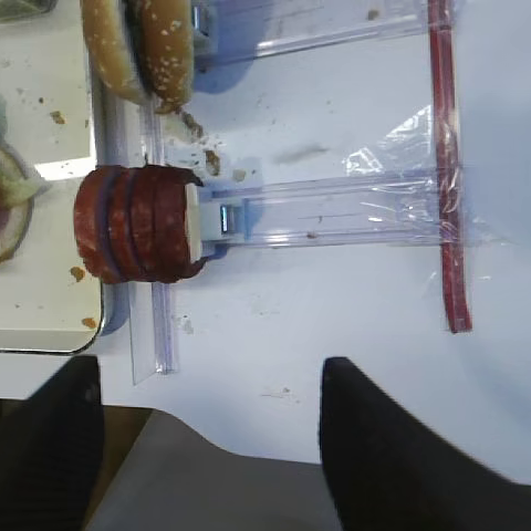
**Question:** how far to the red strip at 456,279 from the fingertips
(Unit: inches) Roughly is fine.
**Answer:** about 8 inches

